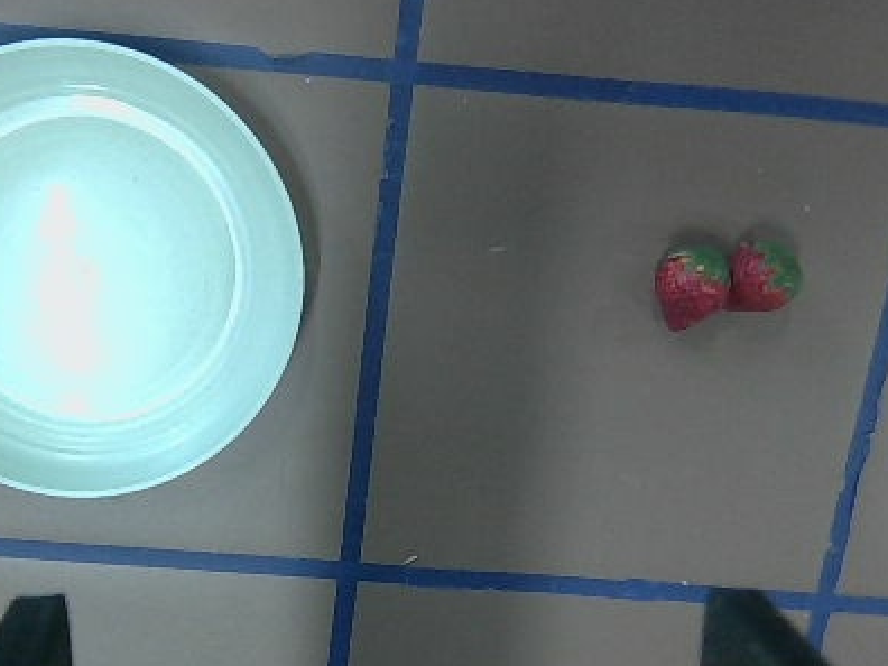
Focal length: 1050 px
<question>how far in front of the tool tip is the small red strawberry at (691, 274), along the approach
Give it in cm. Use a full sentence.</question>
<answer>Looking down the gripper's axis, the fingertips are behind the small red strawberry at (691, 274) by 30.8 centimeters.</answer>
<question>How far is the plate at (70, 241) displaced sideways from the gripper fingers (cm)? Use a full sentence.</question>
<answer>Laterally, the plate at (70, 241) lies away from the gripper tips by 12.4 centimeters left.</answer>
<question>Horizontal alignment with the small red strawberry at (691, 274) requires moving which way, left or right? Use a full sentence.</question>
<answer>Relative to the end effector, the small red strawberry at (691, 274) falls on the right.</answer>
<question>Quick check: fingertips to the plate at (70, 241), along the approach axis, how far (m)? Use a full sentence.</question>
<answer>The remaining forward travel before the fingers are even with the plate at (70, 241) is 0.312 meters.</answer>
